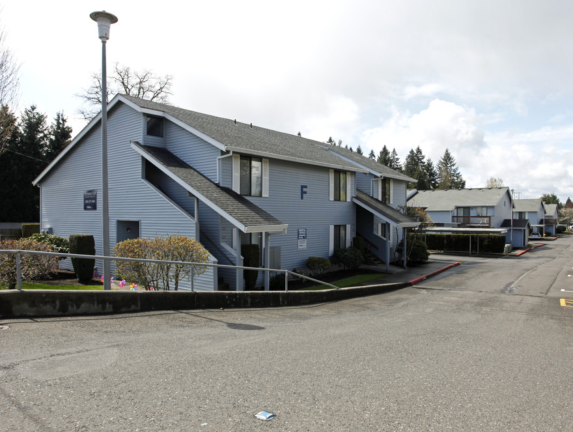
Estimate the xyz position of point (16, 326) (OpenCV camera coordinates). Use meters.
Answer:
(-4.33, 1.76, 6.48)

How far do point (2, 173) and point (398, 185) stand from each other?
35.7 meters

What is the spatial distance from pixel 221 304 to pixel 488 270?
21192 millimetres

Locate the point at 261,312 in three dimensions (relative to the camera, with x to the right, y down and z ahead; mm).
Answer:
(-626, 2403, 10092)

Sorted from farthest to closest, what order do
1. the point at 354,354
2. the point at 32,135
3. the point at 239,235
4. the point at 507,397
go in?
the point at 32,135
the point at 239,235
the point at 354,354
the point at 507,397

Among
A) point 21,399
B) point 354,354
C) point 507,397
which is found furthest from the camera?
point 354,354

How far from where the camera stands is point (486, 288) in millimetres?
17568

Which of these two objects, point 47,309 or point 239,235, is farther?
point 239,235

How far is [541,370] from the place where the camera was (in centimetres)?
608

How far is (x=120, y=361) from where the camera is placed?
539 centimetres

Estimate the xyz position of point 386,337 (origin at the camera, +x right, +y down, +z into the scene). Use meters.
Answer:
(1.91, 2.32, 7.73)

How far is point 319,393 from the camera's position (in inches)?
188

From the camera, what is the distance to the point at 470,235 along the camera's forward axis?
121 ft

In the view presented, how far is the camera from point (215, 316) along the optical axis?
8.70 m

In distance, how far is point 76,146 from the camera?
20.5 m

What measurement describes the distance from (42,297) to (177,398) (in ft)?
14.0

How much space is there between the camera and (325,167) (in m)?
21.4

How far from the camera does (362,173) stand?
27.9 m

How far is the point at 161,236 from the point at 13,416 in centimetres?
1243

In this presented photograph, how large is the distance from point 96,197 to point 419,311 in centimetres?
1548

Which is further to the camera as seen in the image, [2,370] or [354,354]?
[354,354]

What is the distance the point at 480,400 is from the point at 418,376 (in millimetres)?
855

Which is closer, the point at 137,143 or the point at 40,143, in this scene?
the point at 137,143
